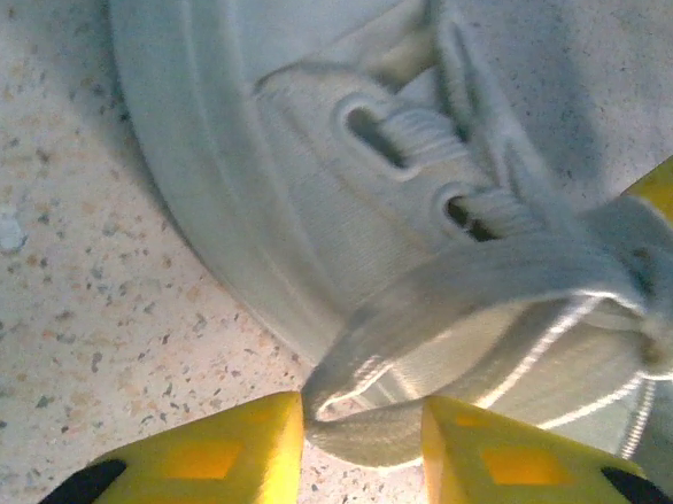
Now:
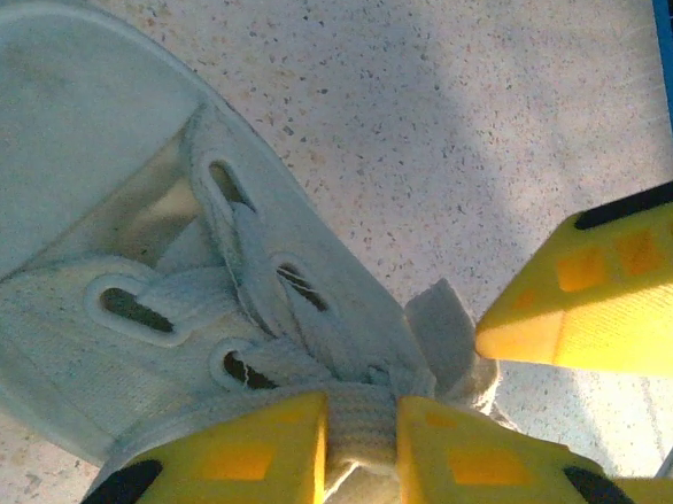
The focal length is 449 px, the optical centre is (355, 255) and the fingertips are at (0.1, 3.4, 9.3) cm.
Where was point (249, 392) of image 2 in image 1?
[466, 239]
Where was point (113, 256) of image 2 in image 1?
[367, 77]
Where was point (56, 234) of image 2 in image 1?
[326, 43]
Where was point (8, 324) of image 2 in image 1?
[268, 119]
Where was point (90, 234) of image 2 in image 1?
[349, 54]
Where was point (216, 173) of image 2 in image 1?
[452, 30]
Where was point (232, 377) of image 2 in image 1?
[452, 220]
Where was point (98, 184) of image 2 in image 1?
[367, 1]
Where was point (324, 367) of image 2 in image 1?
[542, 227]
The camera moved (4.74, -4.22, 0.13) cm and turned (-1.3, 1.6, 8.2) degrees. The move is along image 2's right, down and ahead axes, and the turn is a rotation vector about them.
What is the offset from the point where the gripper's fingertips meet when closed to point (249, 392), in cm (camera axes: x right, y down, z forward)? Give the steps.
Same point in image 1: (466, 239)
Lens distortion: small
With the camera's turn undone = (466, 239) rotated by (1.3, -1.6, -8.2) degrees = (449, 214)
Parallax in x = 449 - 249 = 200 px
Pixels from centre = 449 - 355 = 94 px
Depth = (focal length · move right - pixels from centre · move ahead) / parallax = (449 · 4.74 - 94 · 0.13) / 200 = (2128.26 - 12.22) / 200 = 2116.04 / 200 = 10.6 cm
Right of the camera = (x - centre x) · depth / focal length = (249 - 355) · 10.6 / 449 = -2.5 cm
Down from the camera = (y - centre y) · depth / focal length = (392 - 255) · 10.6 / 449 = 3.2 cm
From the fingertips = (right, down, depth) - fingertips = (-2.5, 3.2, 10.6) - (0.1, 3.4, 9.3) = (-2.6, -0.2, 1.3) cm
Would closing now pinch that exact spot? maybe
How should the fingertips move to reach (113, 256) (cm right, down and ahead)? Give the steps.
Same point in image 1: (367, 77)
Lens distortion: small
With the camera's turn undone = (367, 77) rotated by (1.3, -1.6, -8.2) degrees = (328, 66)
Parallax in x = 328 - 113 = 215 px
Pixels from centre = 328 - 355 = -27 px
Depth = (focal length · move right - pixels from centre · move ahead) / parallax = (449 · 4.74 - (-27) · 0.13) / 215 = (2128.26 - (-3.51)) / 215 = 2131.77 / 215 = 9.9 cm
Right of the camera = (x - centre x) · depth / focal length = (113 - 355) · 9.9 / 449 = -5.3 cm
Down from the camera = (y - centre y) · depth / focal length = (256 - 255) · 9.9 / 449 = 0.0 cm
From the fingertips = (right, down, depth) - fingertips = (-5.3, 0.0, 9.9) - (0.1, 3.4, 9.3) = (-5.4, -3.4, 0.6) cm
Would closing now pinch that exact spot? no
